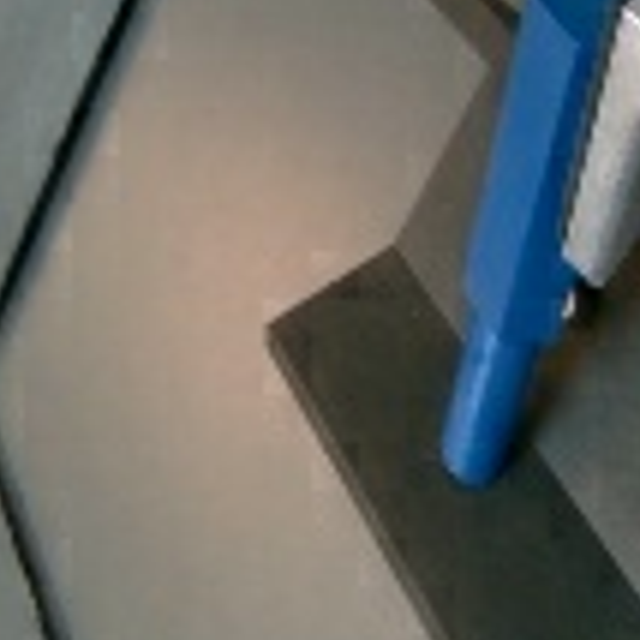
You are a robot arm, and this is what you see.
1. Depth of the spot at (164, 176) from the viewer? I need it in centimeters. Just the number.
33.2
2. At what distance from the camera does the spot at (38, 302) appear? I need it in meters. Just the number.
0.377
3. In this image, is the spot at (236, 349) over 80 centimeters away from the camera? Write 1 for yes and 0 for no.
0
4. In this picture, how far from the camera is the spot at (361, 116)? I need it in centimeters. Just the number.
27.3
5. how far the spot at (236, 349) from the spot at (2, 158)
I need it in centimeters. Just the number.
13.1
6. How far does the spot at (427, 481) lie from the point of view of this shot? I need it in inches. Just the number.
8.5
